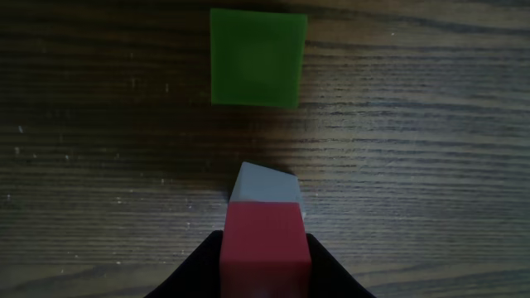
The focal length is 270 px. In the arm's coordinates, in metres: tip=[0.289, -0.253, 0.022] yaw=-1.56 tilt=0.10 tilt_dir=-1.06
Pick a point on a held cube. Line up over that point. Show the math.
Held cube: pixel (265, 234)
Where the gripper would land: (257, 197)
Offset right in the image ≈ 0.001 m
Offset up in the image ≈ 0.015 m, after correcting for the viewing angle (in raw pixels, the point is below the landing spot)
Image right, in the arm's axes = (cos(yaw), sin(yaw)) = (cos(-1.56), sin(-1.56)) = (0.011, -1.000)
Image up, in the arm's axes = (-sin(yaw), cos(yaw)) = (1.000, 0.011)
Move = offset right × image right + offset up × image up = 0.001 × (0.011, -1.000) + 0.015 × (1.000, 0.011) = (0.015, -0.001) m
Goal = tip + move = (0.289, -0.253) + (0.015, -0.001) = (0.304, -0.254) m
Length of the move = √(0.015² + (-0.001)²) = 0.015 m
Lined up before the move (within 0.02 m)? 0.015 < 0.02, so yes
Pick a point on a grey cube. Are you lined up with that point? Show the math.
Grey cube: pixel (267, 186)
Where the gripper would land: (257, 197)
Offset right in the image ≈ 0.003 m
Offset up in the image ≈ 0.013 m
Image right, in the arm's axes = (cos(yaw), sin(yaw)) = (cos(-1.56), sin(-1.56)) = (0.011, -1.000)
Image up, in the arm's axes = (-sin(yaw), cos(yaw)) = (1.000, 0.011)
Move = offset right × image right + offset up × image up = 0.003 × (0.011, -1.000) + 0.013 × (1.000, 0.011) = (0.013, -0.003) m
Goal = tip + move = (0.289, -0.253) + (0.013, -0.003) = (0.302, -0.256) m
Length of the move = √(0.013² + (-0.003)²) = 0.013 m
Lined up (within 0.02 m)? 0.013 < 0.02, so yes
